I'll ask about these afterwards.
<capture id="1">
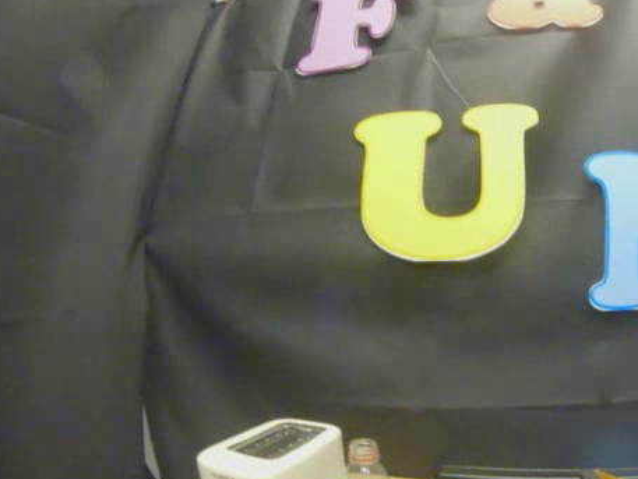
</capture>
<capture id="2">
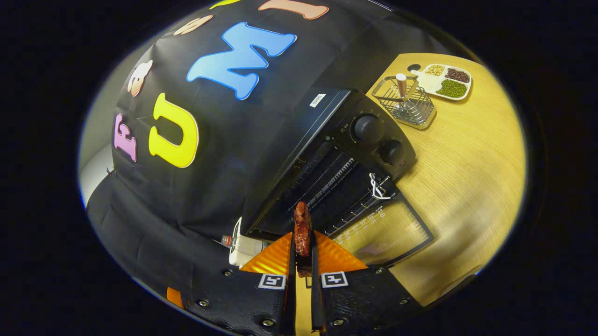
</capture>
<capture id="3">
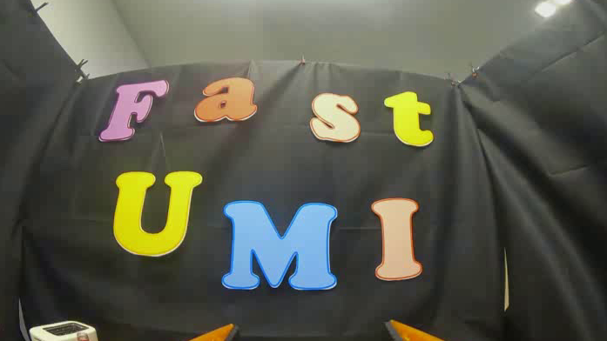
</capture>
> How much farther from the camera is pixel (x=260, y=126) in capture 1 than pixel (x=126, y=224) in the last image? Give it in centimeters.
21.8 centimetres
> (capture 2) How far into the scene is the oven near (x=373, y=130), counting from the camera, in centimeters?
15.4 centimetres
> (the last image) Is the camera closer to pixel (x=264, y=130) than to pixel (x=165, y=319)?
no
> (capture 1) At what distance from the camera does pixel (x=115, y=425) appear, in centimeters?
82.1 centimetres
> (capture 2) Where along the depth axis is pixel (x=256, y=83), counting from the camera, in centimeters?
38.2 centimetres
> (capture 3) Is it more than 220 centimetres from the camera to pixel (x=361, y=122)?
no
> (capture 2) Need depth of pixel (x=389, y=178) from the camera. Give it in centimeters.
20.5 centimetres
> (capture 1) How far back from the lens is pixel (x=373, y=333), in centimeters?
78.8 centimetres
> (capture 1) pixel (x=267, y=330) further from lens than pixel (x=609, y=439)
yes
